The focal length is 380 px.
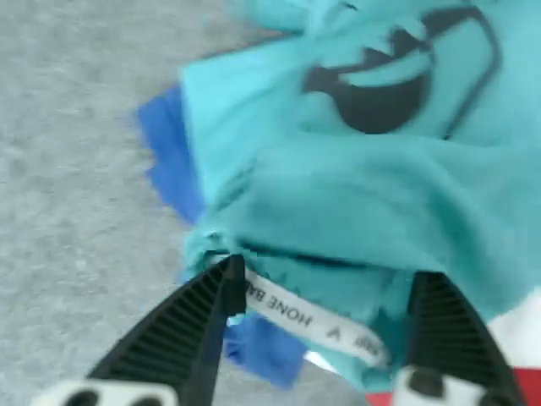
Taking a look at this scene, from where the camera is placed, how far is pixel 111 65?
230mm

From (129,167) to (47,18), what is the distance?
101 millimetres

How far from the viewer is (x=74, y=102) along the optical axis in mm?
234

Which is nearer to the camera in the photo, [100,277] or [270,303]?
[270,303]

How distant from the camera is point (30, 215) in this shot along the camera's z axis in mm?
244

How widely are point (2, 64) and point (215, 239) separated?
0.195 metres

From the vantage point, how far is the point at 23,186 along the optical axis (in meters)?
0.242

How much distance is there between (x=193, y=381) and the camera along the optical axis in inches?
3.20

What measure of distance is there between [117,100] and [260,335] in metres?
0.168

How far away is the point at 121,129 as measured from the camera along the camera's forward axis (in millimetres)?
234

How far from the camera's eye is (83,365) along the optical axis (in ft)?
0.835

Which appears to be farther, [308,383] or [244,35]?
[308,383]

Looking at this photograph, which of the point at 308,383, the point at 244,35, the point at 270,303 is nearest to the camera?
the point at 270,303

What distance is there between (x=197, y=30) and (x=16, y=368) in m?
0.252

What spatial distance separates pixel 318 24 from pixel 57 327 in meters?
0.245

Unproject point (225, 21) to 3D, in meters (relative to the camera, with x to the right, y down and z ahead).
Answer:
(-0.026, -0.106, 0.223)

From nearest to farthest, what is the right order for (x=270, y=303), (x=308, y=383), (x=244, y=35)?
(x=270, y=303) → (x=244, y=35) → (x=308, y=383)

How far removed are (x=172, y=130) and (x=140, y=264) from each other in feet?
0.285

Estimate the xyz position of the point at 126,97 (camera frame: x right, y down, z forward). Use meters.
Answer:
(-0.086, -0.064, 0.232)

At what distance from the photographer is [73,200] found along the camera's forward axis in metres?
0.241

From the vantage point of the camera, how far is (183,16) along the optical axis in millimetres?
224

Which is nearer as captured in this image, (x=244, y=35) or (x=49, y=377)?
(x=244, y=35)

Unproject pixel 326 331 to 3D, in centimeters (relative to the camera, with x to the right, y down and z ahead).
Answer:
(1.8, 4.1, 12.2)
